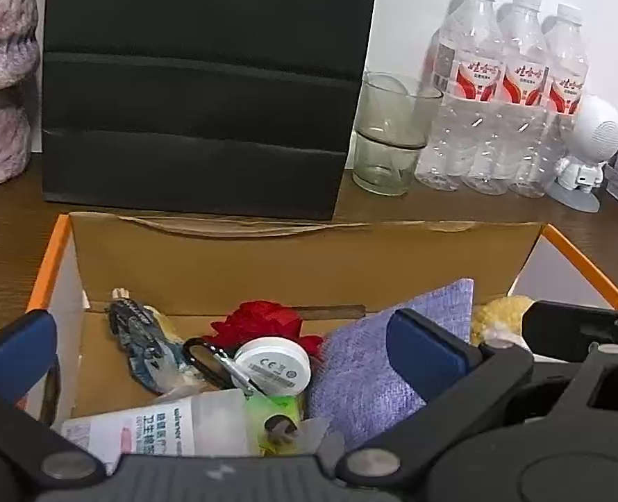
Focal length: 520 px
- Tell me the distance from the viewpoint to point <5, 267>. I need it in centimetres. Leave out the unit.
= 32.0
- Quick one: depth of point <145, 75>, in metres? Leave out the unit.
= 0.369
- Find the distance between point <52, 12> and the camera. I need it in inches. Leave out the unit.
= 12.8
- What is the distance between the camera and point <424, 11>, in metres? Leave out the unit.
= 0.497
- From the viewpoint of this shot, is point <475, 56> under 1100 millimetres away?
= Yes
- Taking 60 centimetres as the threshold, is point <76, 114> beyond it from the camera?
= No
